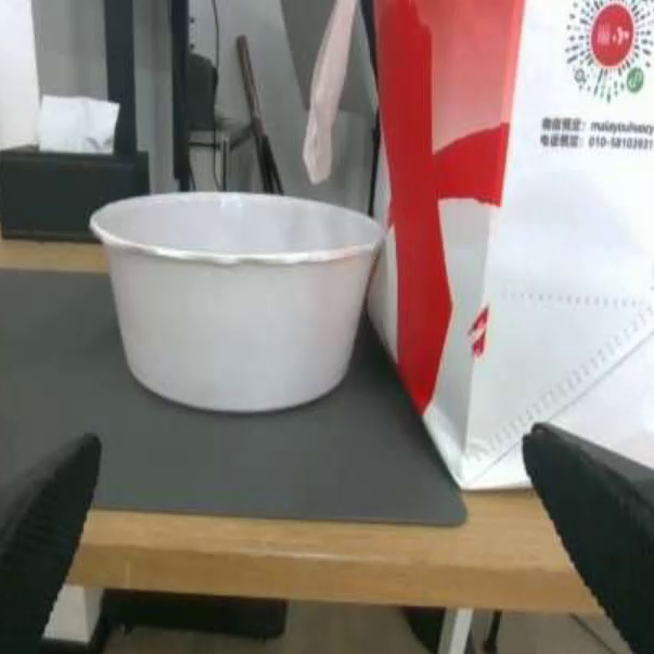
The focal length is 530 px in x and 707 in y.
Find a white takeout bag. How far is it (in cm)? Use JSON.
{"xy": [581, 197], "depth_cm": 27.8}
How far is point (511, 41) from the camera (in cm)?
27.1
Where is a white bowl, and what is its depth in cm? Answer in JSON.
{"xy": [239, 287], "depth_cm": 33.4}
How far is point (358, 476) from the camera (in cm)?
32.5
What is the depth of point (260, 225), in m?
0.54
